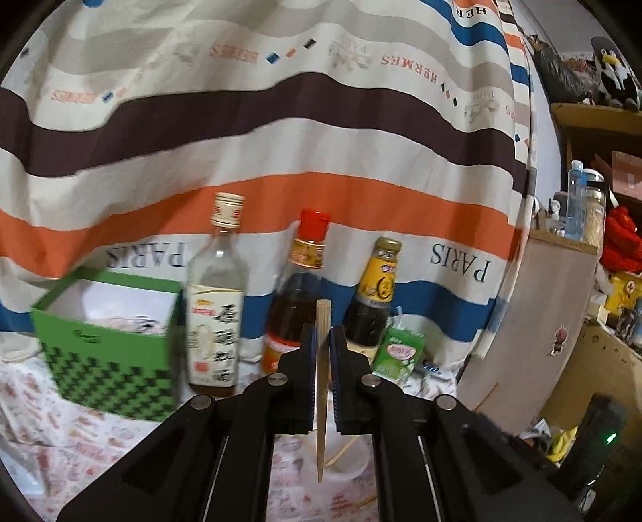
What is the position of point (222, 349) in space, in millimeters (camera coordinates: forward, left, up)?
(260, 113, -95)

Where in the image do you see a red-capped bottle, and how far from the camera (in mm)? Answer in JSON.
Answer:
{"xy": [297, 293], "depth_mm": 288}

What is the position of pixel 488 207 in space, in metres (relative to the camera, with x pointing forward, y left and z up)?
(0.287, -0.244, 0.087)

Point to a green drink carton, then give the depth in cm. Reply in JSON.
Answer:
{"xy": [397, 353], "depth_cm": 36.7}

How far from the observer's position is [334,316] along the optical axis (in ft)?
1.116

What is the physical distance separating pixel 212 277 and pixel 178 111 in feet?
0.591

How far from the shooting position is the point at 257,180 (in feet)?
0.848

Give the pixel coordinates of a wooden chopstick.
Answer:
[322, 434]

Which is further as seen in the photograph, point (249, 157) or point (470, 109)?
point (470, 109)

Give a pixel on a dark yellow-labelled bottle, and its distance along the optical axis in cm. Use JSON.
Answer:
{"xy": [375, 297], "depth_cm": 31.1}

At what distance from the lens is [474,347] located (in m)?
0.397

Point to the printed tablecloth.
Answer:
(60, 434)

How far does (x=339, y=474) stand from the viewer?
0.237 metres

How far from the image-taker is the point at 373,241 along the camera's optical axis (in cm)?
31.3

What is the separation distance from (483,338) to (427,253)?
0.687 ft

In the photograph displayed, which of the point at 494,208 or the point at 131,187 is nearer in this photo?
the point at 131,187

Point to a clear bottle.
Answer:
(217, 305)

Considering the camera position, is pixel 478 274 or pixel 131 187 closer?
pixel 131 187

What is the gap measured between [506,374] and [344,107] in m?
0.512

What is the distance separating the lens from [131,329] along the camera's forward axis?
169mm

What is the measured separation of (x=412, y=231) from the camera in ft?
1.119

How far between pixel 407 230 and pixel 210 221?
273 mm

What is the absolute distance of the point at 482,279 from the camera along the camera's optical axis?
11.93 inches
